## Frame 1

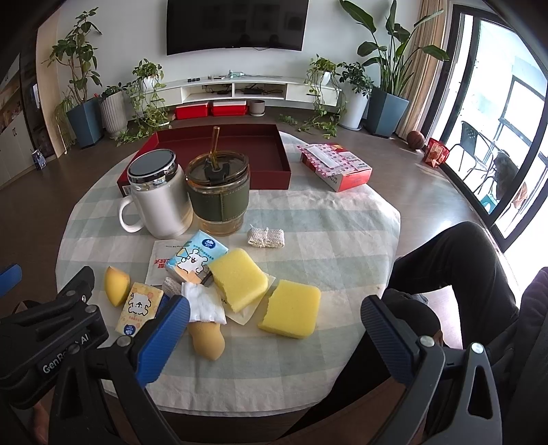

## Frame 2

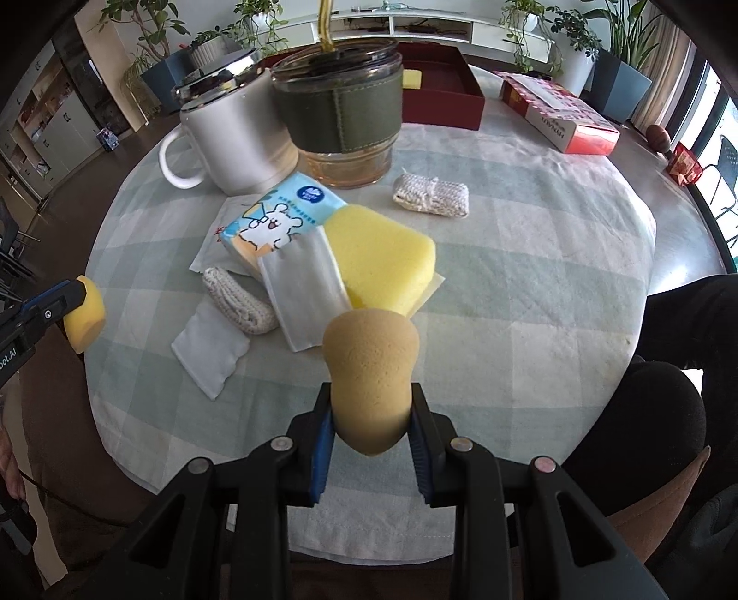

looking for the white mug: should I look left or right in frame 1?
Left.
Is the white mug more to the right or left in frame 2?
Left.
